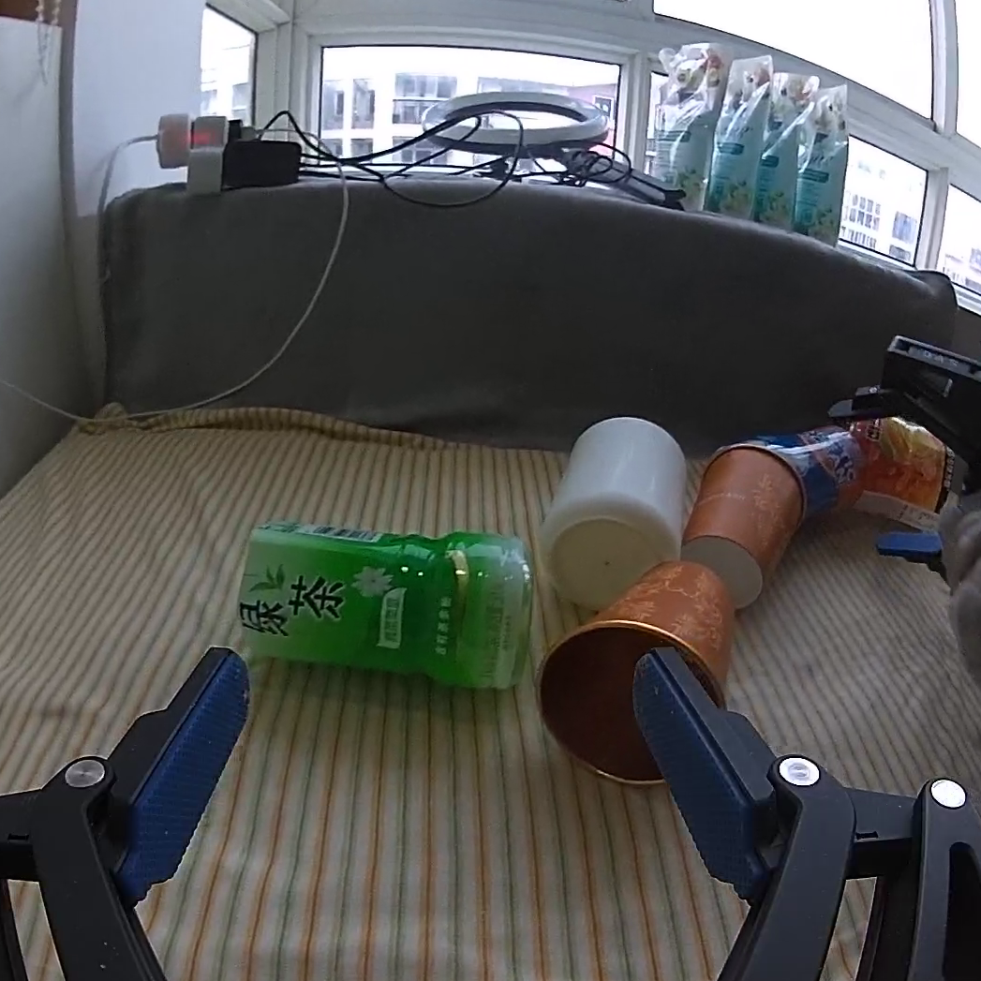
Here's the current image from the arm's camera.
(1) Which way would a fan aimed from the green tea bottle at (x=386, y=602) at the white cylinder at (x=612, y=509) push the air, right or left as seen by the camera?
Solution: right
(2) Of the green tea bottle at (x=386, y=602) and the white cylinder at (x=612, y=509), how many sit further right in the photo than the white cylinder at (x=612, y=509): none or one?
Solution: none
